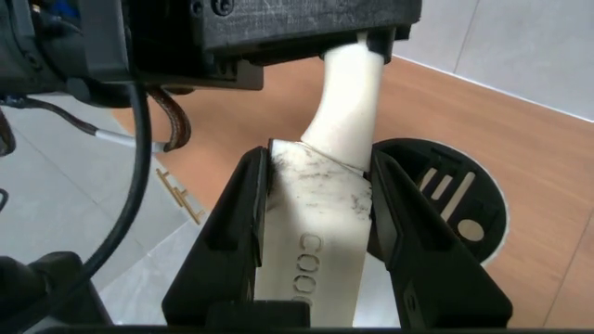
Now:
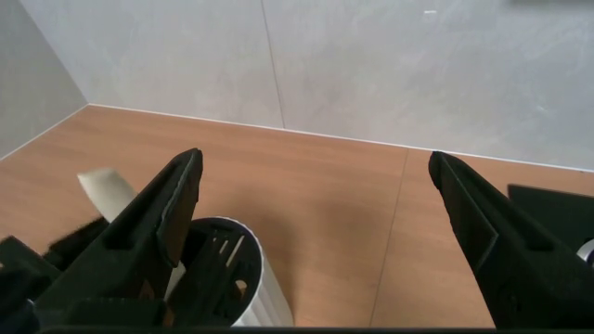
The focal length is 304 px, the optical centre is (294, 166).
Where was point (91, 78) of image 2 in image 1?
out of view
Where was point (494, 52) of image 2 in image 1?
out of view
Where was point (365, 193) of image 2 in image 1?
[558, 168]
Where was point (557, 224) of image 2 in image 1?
out of view
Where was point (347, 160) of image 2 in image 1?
[537, 124]
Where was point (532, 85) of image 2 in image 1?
out of view
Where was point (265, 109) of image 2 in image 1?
[444, 41]
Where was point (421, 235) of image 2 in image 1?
out of view
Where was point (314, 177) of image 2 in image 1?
[489, 133]
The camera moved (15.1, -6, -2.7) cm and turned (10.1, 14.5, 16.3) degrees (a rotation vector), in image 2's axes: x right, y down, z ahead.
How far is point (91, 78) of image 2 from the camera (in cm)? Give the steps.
Same point in image 1: out of view, so can't triangulate
Depth by eye ≈ 99.3 cm
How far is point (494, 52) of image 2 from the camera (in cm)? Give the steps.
Same point in image 1: out of view, so can't triangulate
Depth by eye ≈ 49.4 cm
